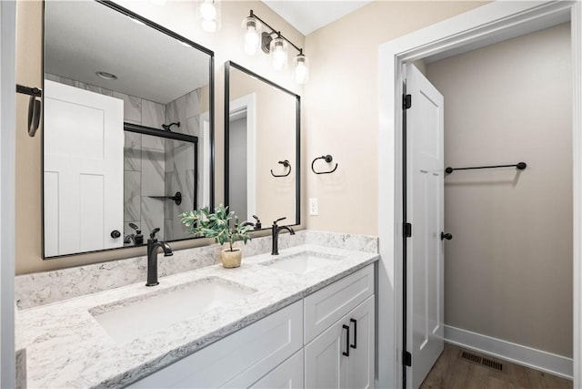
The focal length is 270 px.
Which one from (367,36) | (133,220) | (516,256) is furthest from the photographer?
(516,256)

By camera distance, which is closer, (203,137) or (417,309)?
(203,137)

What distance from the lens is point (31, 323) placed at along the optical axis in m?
0.76

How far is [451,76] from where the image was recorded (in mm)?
2322

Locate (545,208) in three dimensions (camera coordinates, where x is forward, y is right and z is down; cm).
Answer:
(192, 178, 10)

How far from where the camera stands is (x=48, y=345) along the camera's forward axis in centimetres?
66

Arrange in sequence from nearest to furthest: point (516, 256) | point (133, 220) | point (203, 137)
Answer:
point (133, 220) → point (203, 137) → point (516, 256)

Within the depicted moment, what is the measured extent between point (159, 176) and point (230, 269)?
0.53 m

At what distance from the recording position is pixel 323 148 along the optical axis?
1.92 meters

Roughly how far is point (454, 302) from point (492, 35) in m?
1.99

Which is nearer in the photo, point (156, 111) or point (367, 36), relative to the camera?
point (156, 111)

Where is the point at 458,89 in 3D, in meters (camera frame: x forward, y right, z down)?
(2.29, 1.40, -0.88)

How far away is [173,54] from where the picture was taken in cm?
127

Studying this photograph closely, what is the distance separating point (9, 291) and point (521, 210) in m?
2.65

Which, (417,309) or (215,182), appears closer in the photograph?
(215,182)

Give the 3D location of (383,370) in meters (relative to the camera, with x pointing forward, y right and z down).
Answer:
(1.59, 0.54, 1.02)

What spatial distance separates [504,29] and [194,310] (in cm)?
189

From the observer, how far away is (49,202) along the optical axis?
927 millimetres

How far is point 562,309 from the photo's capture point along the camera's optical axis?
1869 millimetres

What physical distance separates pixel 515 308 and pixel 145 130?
2.71 meters

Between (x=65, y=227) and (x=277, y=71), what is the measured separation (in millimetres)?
1444

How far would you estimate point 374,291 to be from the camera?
1596mm

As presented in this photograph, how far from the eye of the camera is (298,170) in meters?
1.96
